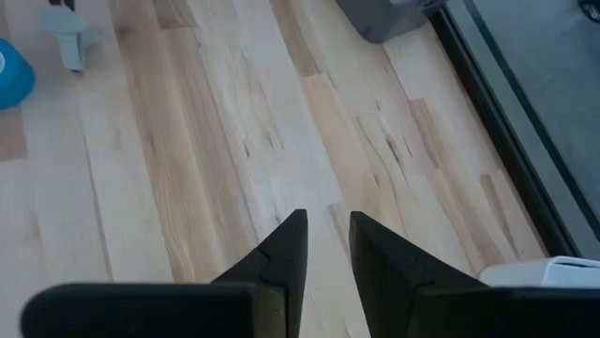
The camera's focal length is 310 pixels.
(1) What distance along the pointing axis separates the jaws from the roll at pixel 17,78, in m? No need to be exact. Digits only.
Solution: 0.17
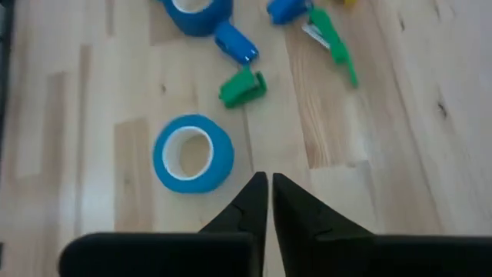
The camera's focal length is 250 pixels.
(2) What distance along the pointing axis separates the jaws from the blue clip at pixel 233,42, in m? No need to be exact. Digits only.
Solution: 0.13
